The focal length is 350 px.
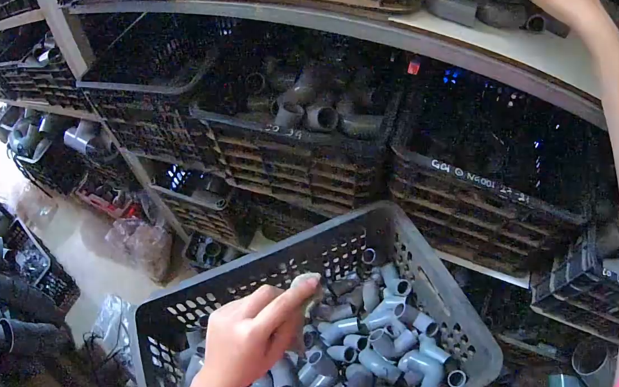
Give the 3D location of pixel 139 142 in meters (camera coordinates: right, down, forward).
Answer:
(-0.369, -0.113, 0.678)

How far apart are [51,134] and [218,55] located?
0.734m

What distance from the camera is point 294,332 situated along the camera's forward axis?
31.9cm

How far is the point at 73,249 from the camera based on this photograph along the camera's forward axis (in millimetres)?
1319

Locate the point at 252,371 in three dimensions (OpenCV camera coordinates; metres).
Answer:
(-0.055, 0.169, 0.295)

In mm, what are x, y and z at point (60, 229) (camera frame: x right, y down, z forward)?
(-1228, 165, 1365)

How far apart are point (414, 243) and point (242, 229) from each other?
0.594 metres

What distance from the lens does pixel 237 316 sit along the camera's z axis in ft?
1.009

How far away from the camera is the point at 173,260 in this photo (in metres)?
1.172

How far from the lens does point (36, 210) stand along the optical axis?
137.2 cm

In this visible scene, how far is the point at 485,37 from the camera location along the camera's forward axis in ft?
0.978

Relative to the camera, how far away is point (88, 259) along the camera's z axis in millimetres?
1298

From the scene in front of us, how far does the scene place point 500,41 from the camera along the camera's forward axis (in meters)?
0.295

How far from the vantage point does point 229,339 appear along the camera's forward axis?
0.950ft
